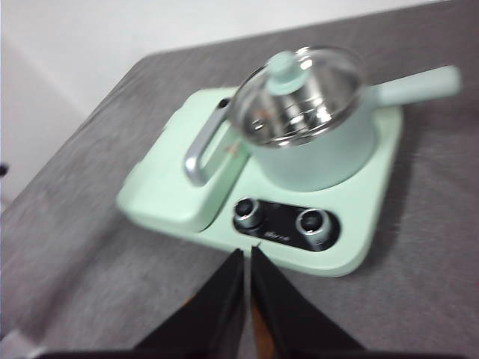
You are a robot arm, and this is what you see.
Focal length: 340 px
1. how far is the lid at 299,93 away from the gripper tips
[A] 299 mm
[B] 808 mm
[C] 1326 mm
[D] 492 mm
A
2. does the steamer at 322,153 fall within 400 mm of gripper tips
[A] No
[B] Yes
B
